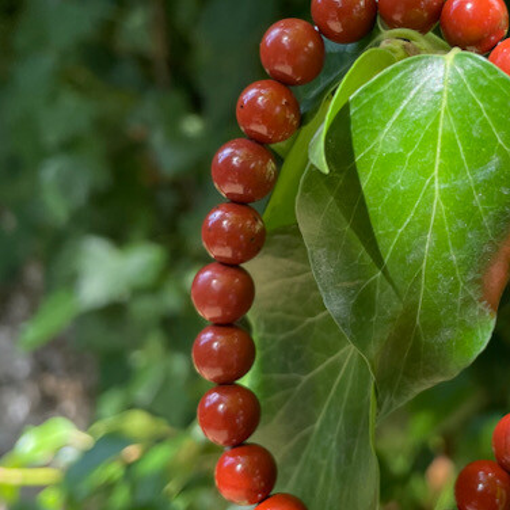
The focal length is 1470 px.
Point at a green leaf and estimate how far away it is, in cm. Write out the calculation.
Pixel: (427, 213)
Opposite edges: (381, 406), (468, 53)
Apparent size = √((468 − 381)² + (406 − 53)²) = 364 px
Actual size ≈ 4.1 cm
Depth = focal length × actual size / apparent size = 1470 × 4.1 / 364 = 16.6 cm
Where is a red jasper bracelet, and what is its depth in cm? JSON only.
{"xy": [246, 239], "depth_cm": 18.7}
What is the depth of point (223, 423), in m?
0.19
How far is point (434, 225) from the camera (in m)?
0.17
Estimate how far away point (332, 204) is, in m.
0.17
